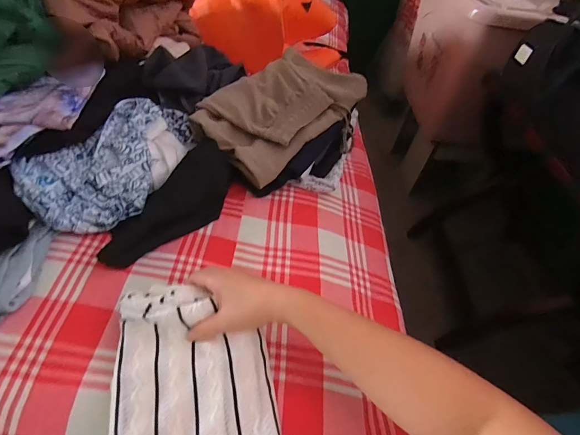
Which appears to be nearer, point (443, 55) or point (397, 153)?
point (443, 55)

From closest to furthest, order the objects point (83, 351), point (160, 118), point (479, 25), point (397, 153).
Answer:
point (83, 351)
point (160, 118)
point (479, 25)
point (397, 153)

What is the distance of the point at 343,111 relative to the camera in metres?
0.692

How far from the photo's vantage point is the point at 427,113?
1.240 metres

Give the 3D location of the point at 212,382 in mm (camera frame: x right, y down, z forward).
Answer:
(-83, 177, 348)

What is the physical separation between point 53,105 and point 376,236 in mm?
591

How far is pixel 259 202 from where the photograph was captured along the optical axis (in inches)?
23.61

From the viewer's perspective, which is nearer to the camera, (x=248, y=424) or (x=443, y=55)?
(x=248, y=424)

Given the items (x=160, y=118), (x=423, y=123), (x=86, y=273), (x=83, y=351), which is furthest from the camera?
(x=423, y=123)

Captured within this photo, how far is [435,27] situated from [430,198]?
23.28 inches

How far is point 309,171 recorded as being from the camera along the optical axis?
648mm

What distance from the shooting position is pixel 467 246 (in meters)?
1.115

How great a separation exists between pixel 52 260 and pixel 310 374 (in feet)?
1.267

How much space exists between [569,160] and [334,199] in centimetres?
40.4

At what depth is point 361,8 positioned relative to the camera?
1827 mm

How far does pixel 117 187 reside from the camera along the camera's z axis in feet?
1.670

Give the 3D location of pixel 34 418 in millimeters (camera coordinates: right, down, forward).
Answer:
(-281, 222, 342)

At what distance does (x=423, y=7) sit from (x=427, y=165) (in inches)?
22.60

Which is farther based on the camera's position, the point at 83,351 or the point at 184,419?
the point at 83,351

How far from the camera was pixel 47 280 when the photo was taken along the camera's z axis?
42.5cm

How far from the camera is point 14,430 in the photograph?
1.096 feet

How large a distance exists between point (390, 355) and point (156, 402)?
24.3 cm

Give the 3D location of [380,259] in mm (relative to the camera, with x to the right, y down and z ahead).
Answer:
(160, 74, 603)
